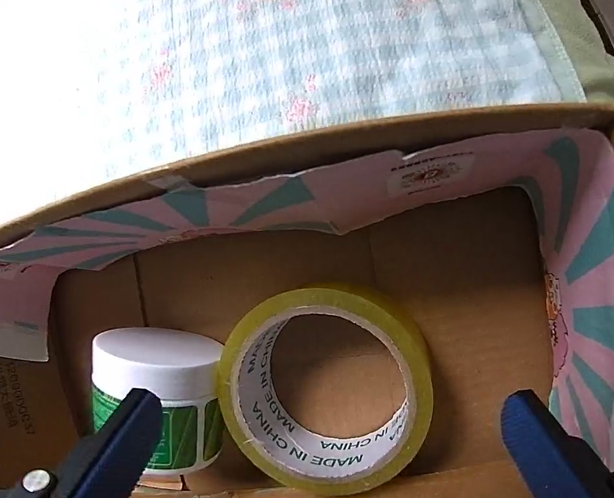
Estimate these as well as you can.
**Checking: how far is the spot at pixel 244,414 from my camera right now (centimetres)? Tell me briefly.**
17.0cm.

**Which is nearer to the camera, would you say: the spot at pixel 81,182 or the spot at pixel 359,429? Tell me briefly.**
The spot at pixel 359,429 is closest.

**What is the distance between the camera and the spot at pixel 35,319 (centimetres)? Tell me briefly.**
Its depth is about 21.3cm.

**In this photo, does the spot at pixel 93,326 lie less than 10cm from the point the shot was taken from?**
no

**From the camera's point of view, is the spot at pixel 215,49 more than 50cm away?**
no

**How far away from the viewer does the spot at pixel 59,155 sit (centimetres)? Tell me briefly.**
Close to 24.4cm.

